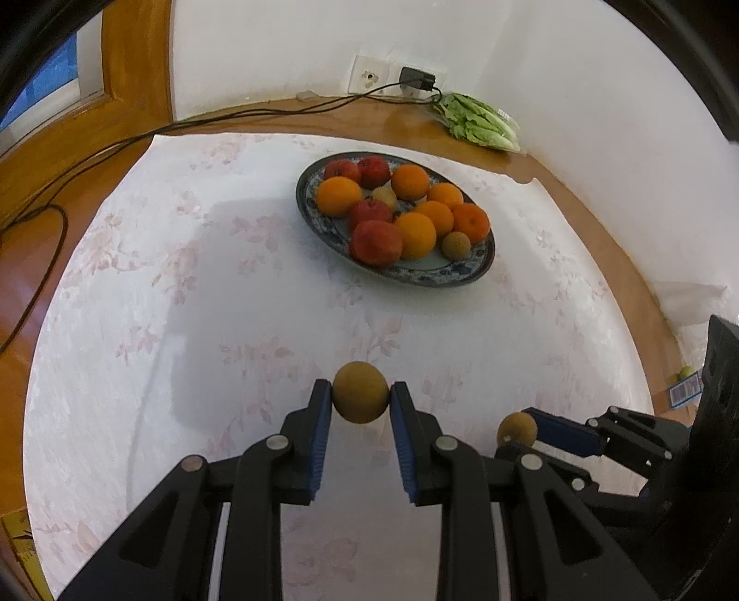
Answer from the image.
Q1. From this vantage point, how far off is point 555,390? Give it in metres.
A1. About 0.185 metres.

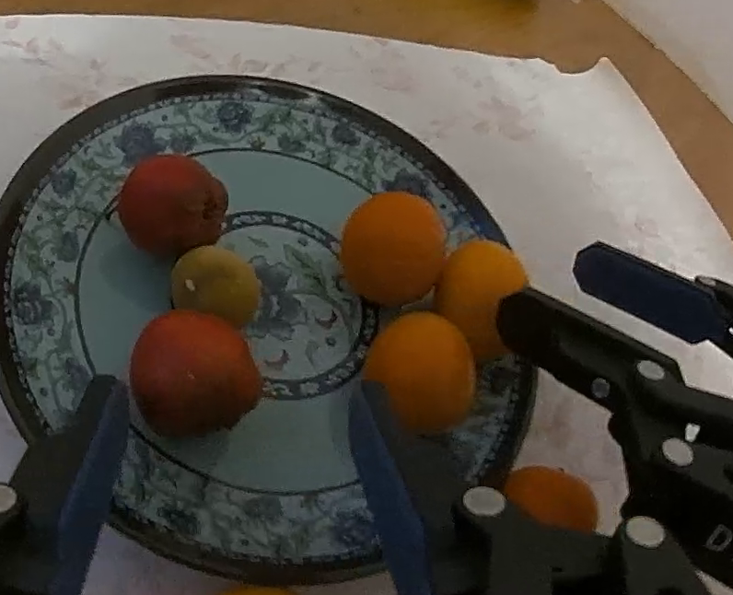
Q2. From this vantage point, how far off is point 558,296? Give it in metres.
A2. About 0.234 metres.

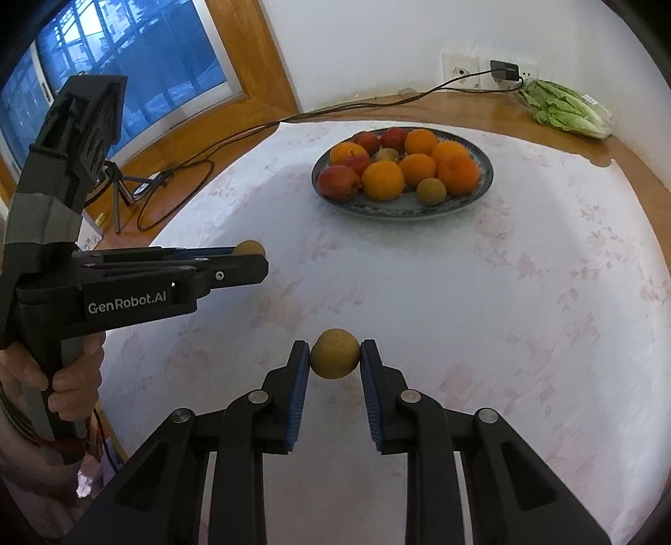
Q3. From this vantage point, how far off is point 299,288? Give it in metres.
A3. About 0.184 metres.

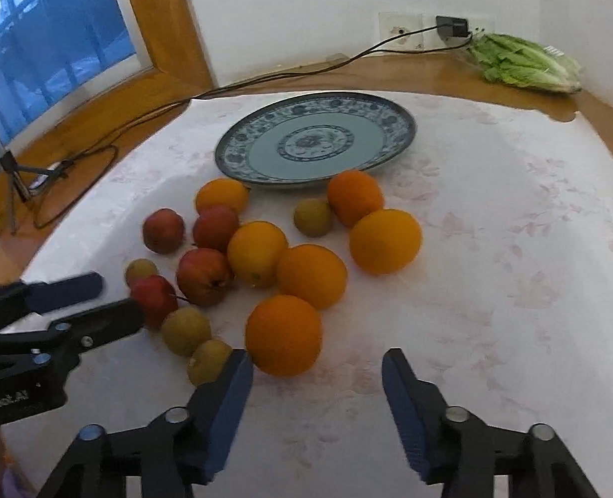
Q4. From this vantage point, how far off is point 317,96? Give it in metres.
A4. About 0.311 metres.

